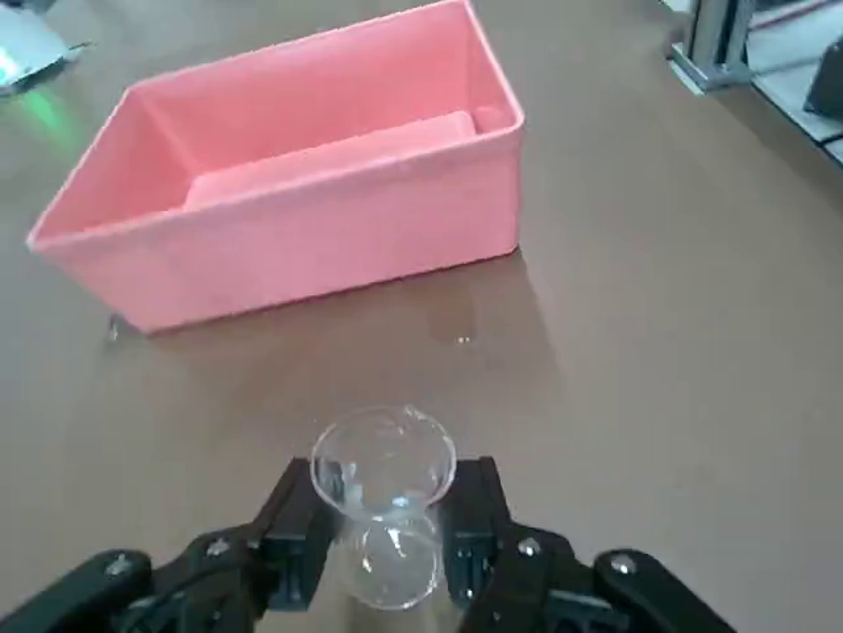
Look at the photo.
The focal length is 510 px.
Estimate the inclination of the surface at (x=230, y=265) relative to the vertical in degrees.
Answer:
6
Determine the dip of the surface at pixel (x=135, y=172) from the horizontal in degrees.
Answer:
89
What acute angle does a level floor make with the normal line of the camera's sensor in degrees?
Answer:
47
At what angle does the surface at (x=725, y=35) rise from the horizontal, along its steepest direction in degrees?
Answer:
90
